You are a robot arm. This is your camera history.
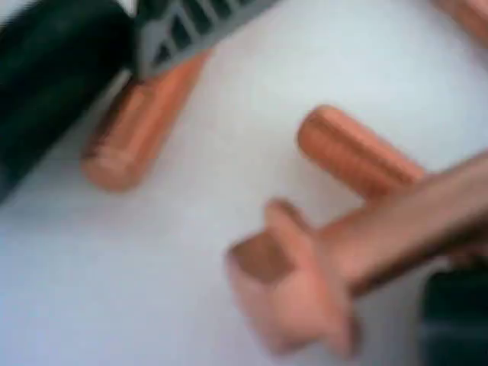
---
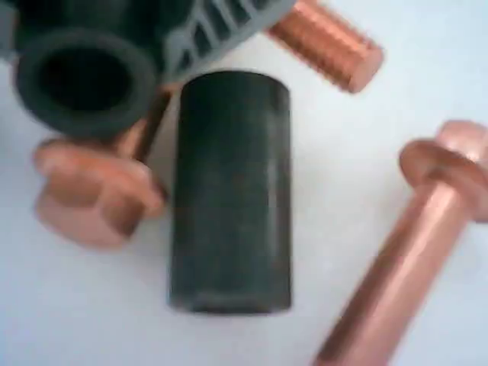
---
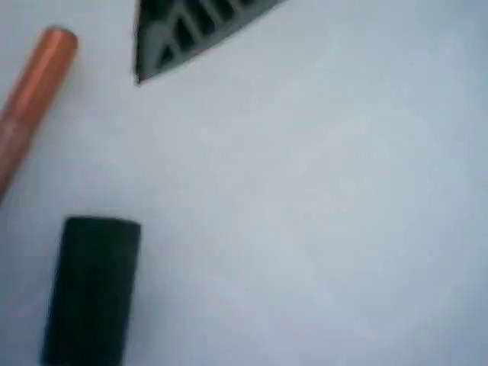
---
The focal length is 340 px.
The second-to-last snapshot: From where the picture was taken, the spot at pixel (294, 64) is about 5.4 inches away.
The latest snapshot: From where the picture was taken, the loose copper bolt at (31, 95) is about 7.1 inches away.
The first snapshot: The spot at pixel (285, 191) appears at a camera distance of 5.7 inches.
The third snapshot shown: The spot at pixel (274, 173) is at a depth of 8.3 inches.
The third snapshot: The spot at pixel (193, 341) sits 8.7 inches from the camera.
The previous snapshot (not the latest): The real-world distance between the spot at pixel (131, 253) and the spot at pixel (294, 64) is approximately 4.2 inches.
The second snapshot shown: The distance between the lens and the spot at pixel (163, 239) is 6.0 inches.
